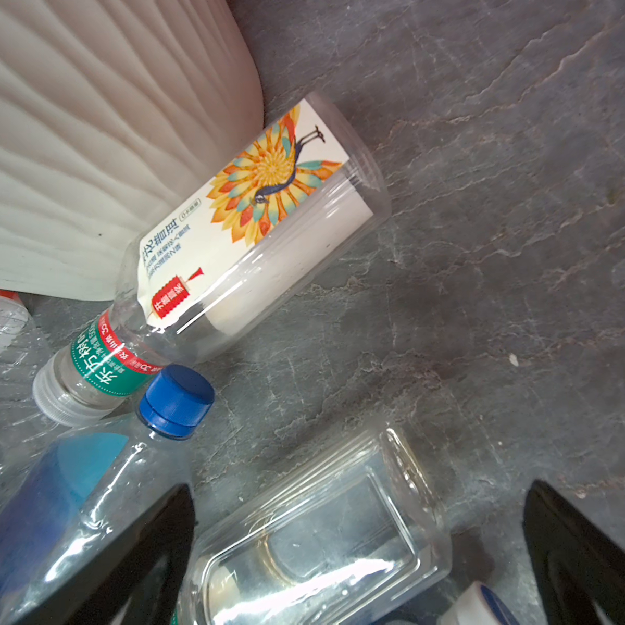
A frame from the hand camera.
<question>Someone meant to say 'the right one' of the peacock label @ (254,194) and the blue-capped bottle @ (112,465), as the camera sees them, but said 'the left one' by mistake. Which did they intend, the blue-capped bottle @ (112,465) or the peacock label @ (254,194)?</question>
<answer>the peacock label</answer>
<question>From the camera's view, which way should the peacock label @ (254,194) not be slid if it is meant to get closer to the blue-capped bottle @ (112,465) sideways: right or left?</question>
<answer>right</answer>
